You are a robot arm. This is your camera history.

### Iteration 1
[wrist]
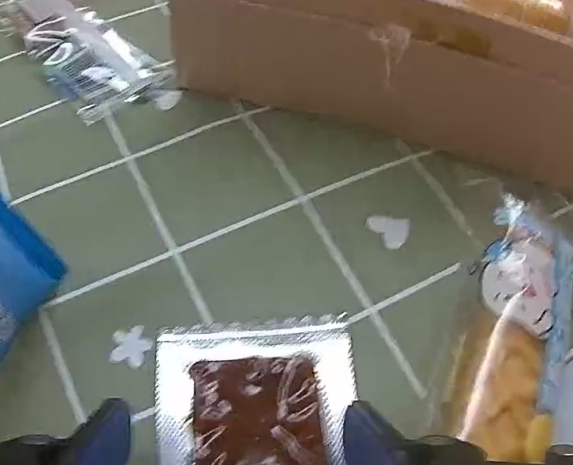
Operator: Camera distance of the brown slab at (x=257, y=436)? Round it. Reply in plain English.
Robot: About 17 cm.
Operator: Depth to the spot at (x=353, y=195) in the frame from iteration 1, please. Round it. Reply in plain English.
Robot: The depth is 22 cm.

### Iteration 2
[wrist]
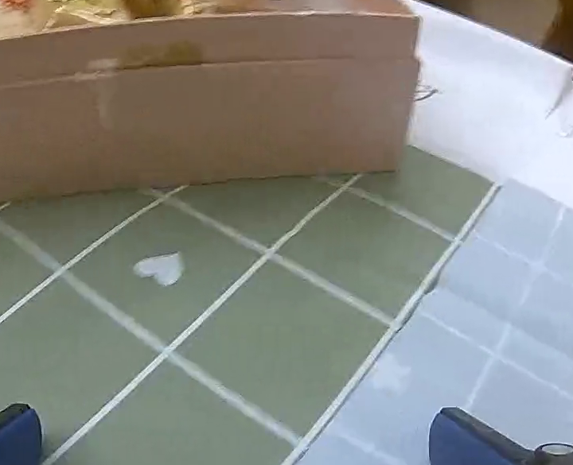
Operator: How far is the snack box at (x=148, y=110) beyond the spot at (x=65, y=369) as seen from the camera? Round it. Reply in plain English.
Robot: Around 4 cm deeper.
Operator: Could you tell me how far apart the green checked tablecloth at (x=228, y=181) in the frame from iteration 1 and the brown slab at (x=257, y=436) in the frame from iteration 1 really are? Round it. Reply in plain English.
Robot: Just about 10 cm.
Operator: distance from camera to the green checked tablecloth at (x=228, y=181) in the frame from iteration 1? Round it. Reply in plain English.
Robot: Somewhere near 22 cm.
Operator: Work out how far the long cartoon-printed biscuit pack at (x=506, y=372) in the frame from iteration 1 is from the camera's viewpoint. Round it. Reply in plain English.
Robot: Estimated at 16 cm.
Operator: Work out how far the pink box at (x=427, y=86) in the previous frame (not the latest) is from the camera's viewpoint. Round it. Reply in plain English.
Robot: Somewhere near 21 cm.
